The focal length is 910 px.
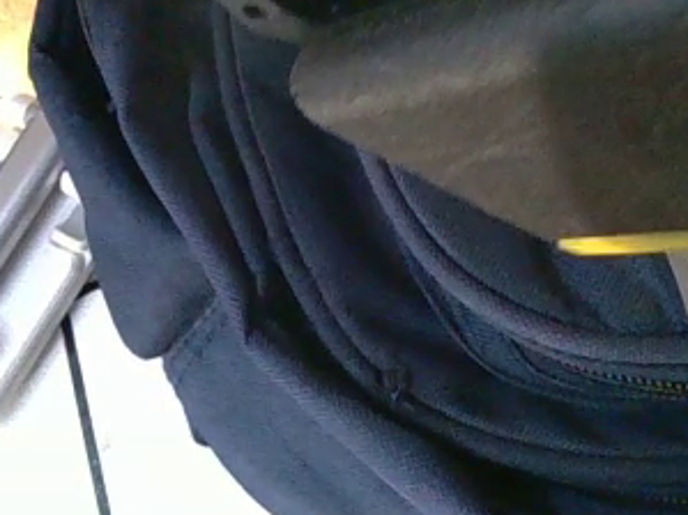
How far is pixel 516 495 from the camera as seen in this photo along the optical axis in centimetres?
16.7

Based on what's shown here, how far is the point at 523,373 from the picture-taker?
0.548 ft

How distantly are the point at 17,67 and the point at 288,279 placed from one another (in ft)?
0.648

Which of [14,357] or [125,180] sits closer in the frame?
[125,180]

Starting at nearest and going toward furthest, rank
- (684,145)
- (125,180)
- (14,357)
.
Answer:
1. (684,145)
2. (125,180)
3. (14,357)

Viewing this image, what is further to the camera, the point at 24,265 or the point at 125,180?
the point at 24,265

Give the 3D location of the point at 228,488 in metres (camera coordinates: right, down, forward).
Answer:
(-0.034, 0.067, 0.265)

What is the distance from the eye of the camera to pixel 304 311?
0.593 ft

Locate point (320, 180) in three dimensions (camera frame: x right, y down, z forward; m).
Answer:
(-0.004, -0.015, 0.173)

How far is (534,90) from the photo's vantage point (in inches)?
3.02

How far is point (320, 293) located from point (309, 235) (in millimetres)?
14

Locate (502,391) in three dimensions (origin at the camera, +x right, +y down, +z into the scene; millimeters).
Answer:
(29, 25, 168)

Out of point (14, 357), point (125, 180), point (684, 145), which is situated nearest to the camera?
point (684, 145)

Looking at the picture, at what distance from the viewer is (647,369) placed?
0.500 feet

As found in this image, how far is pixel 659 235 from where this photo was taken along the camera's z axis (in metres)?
0.094

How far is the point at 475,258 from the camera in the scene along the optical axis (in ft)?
0.525

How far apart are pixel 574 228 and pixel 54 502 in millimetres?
231

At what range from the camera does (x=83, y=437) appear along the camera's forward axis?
28.7cm

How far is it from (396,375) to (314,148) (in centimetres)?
4.5

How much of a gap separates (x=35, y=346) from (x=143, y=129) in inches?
5.47

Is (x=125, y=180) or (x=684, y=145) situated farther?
(x=125, y=180)

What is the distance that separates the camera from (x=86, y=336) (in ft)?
0.985
